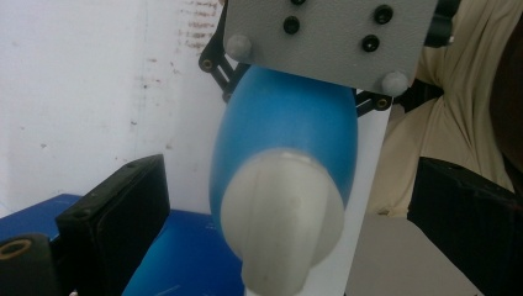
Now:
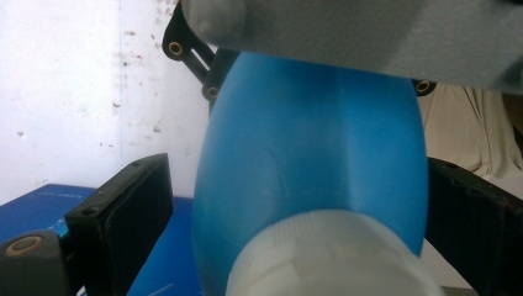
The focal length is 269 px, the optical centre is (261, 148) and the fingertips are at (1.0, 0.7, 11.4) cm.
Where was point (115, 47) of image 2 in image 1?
[137, 71]
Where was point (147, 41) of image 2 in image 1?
[166, 67]
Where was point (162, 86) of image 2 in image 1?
[176, 107]
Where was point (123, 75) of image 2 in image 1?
[143, 96]
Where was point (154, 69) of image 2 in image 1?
[171, 92]
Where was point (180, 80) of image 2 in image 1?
[193, 103]
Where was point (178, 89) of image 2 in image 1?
[191, 110]
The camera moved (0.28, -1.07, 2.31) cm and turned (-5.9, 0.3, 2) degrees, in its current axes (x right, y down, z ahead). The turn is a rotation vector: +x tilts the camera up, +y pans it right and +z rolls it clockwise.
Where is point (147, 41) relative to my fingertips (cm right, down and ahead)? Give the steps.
Match in image 1: (166, 67)
Lens distortion: small, but there's too little parallax to triangulate reliably
Estimated depth ≈ 28.0 cm
Right of the camera ≈ -12.0 cm
Down from the camera ≈ -11.3 cm
From the fingertips = (right, down, depth) - fingertips = (-12.0, -11.3, 28.0) - (1.0, 0.7, 11.4) = (-13.0, -12.0, 16.6) cm
If I closed now, would that point be between the fingertips? no
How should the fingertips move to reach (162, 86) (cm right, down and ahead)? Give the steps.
Match in image 1: (176, 107)
Lens distortion: small
With the camera's turn undone = (176, 107) rotated by (5.9, -0.3, -2) degrees = (171, 81)
Disparity in x = 171 - 162 = 9 px, too small to triangulate
Estimated depth ≈ 29.2 cm
Right of the camera ≈ -10.9 cm
Down from the camera ≈ -6.7 cm
From the fingertips = (right, down, depth) - fingertips = (-10.9, -6.7, 29.2) - (1.0, 0.7, 11.4) = (-11.9, -7.4, 17.8) cm
If I closed now, would that point be between the fingertips? no
